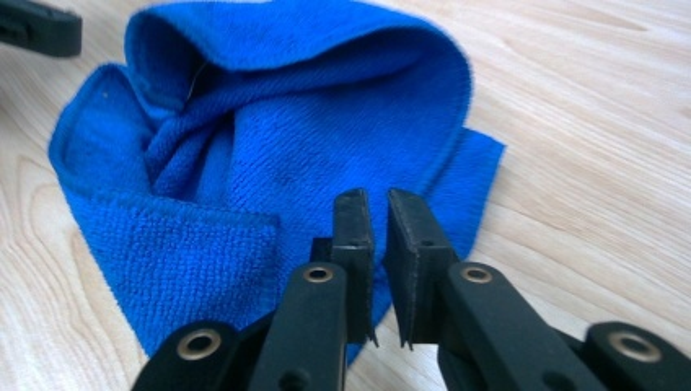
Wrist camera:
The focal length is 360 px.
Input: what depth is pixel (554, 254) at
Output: approx. 13.4 centimeters
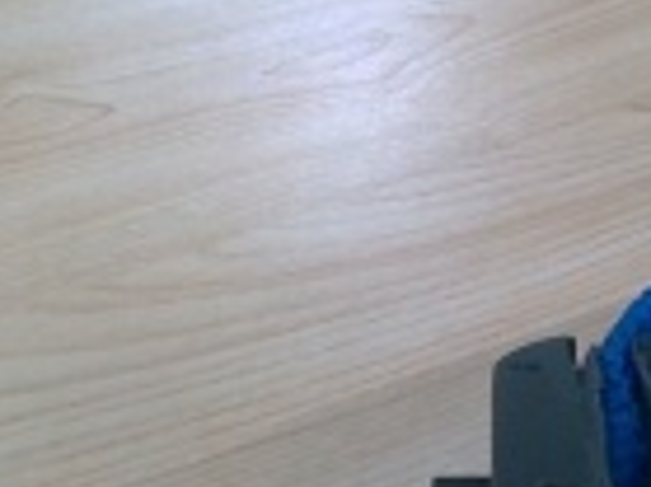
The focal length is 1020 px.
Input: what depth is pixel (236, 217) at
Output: approx. 21.9 centimeters
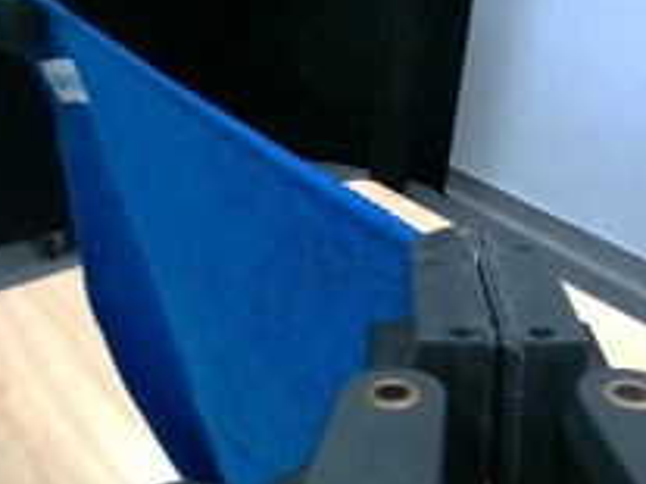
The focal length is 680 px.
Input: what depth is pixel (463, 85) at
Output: approx. 201.4 centimeters
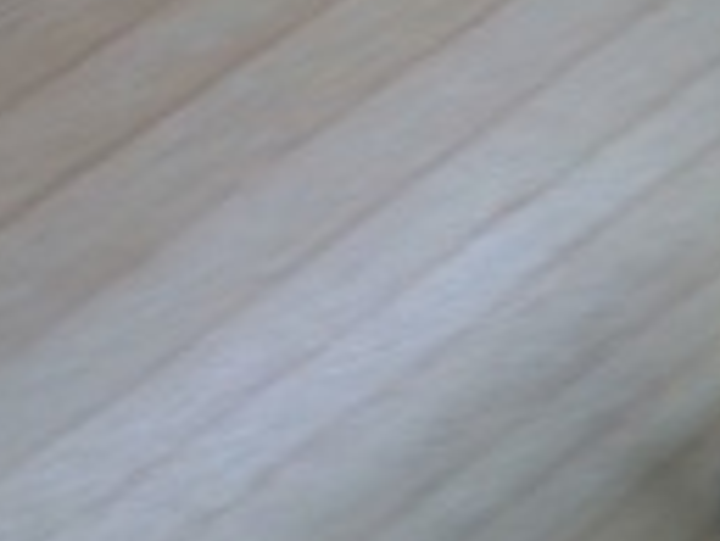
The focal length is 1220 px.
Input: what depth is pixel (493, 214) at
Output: approx. 12.0 centimeters
